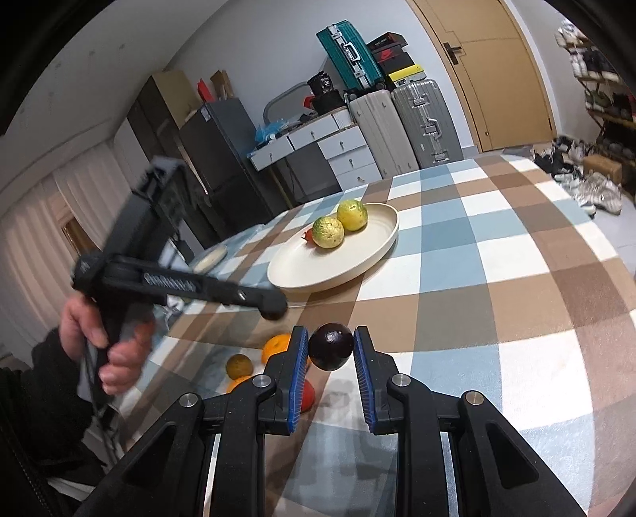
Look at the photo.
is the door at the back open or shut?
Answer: The door at the back is shut.
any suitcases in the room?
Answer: Yes, there are suitcases.
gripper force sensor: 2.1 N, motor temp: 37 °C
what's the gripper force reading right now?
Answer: The gripper force sensor reads 2.1 N.
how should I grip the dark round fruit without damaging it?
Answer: Close the jaws slowly around its middle with light force, since it's round and could bruise or slip.
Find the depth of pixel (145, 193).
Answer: approximately 5.5 inches
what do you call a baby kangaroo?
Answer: A joey
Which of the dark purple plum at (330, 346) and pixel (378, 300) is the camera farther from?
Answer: pixel (378, 300)
